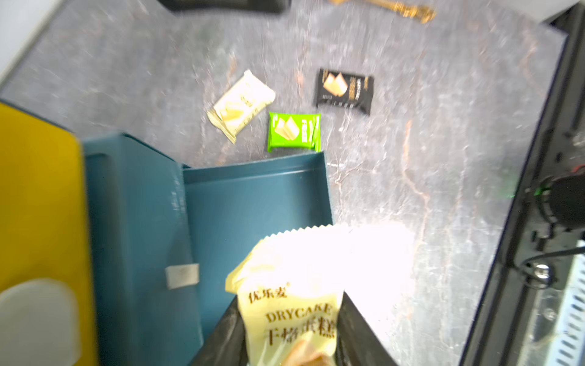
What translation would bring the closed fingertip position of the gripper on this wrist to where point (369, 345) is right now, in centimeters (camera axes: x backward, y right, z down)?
(3.9, 2.2, -0.9)

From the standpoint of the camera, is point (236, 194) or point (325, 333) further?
point (236, 194)

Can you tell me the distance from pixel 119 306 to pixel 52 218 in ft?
0.178

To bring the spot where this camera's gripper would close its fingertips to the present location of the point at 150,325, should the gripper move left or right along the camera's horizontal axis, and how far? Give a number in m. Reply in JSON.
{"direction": "left", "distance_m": 0.086}

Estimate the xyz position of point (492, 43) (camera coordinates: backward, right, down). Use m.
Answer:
(-0.316, 0.313, -0.206)

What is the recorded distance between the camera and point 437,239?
274 millimetres

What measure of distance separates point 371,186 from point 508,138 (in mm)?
215

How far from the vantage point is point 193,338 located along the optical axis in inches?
6.52

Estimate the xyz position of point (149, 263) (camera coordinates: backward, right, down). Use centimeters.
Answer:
(-13.3, -9.2, 4.8)

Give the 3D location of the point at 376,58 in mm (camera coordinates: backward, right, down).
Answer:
(-308, 130, -179)

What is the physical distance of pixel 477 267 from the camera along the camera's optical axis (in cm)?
27.0

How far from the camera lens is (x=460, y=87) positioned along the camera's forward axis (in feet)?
1.000

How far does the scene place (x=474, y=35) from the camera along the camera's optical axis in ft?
1.040

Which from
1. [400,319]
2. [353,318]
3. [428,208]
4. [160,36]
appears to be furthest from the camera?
[160,36]

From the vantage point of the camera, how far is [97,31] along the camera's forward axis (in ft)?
0.993

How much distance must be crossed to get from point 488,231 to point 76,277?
1.370ft

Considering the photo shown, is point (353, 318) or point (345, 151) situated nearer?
point (353, 318)

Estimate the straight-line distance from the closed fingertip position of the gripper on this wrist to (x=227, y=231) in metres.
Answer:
0.187

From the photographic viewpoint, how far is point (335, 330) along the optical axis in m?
0.069

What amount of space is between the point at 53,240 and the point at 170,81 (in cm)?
26.4

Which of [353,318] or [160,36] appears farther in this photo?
[160,36]

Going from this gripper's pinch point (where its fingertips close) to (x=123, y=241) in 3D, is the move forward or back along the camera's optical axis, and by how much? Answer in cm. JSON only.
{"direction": "forward", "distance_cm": 2.4}

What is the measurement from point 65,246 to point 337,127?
28.2cm

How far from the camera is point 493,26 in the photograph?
32.0 centimetres

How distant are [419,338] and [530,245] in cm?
18.3

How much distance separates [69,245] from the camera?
0.105 meters

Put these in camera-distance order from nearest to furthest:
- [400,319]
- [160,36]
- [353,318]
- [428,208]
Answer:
[353,318], [400,319], [428,208], [160,36]
